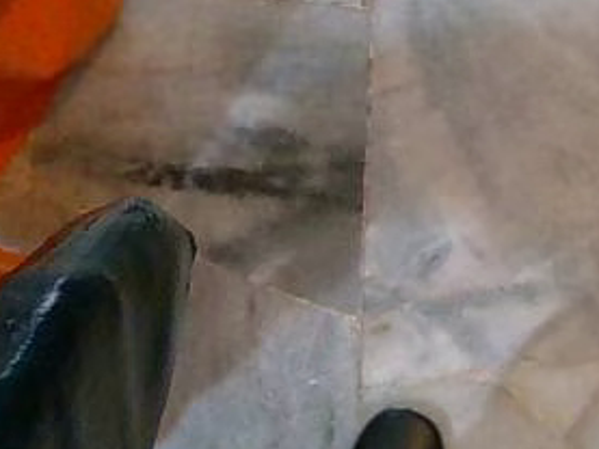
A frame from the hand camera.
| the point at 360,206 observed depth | 660 mm |
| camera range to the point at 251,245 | 668 mm |
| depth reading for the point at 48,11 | 607 mm |
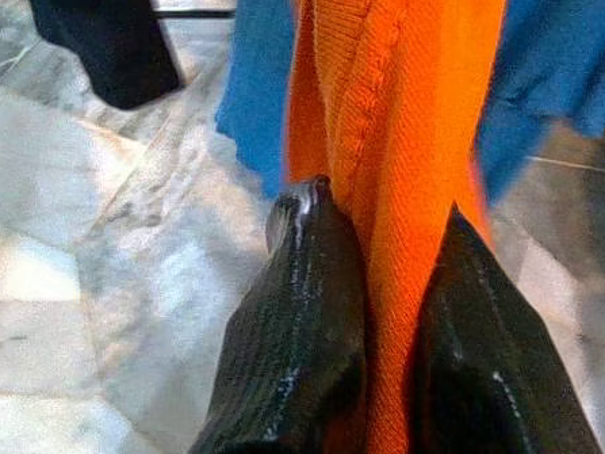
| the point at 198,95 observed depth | 935 mm |
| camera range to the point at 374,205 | 71 mm |
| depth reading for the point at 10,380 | 743 mm |
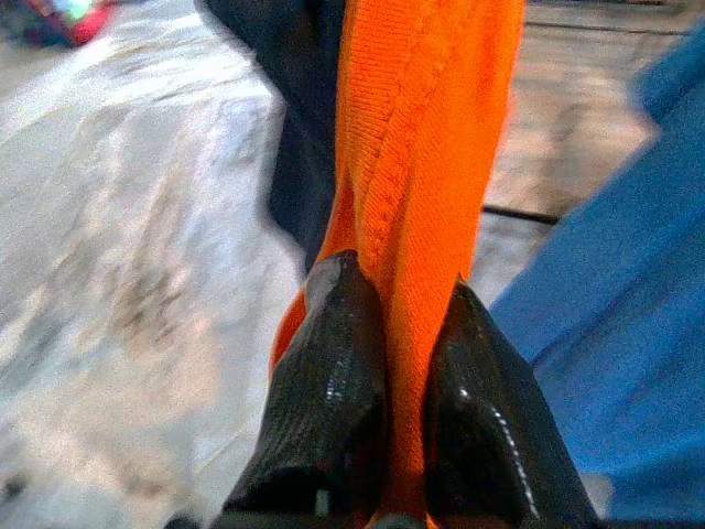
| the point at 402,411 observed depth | 62 mm |
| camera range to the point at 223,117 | 1151 mm |
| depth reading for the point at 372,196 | 70 mm |
